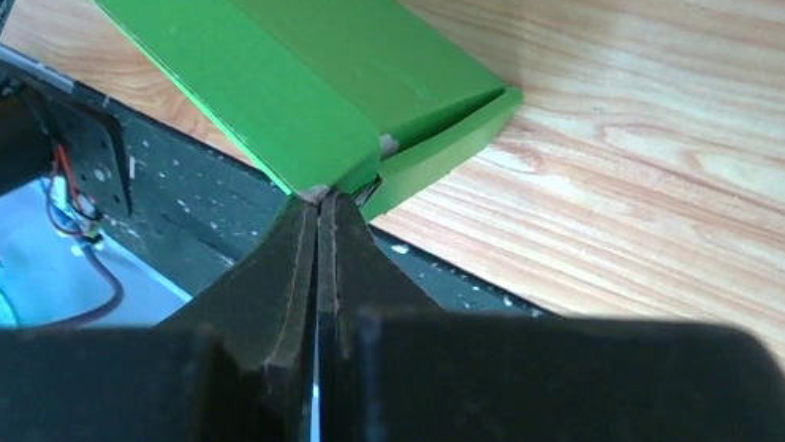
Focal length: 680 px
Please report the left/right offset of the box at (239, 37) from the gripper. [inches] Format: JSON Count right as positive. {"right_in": -0.5}
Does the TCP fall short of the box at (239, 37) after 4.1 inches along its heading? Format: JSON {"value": false}
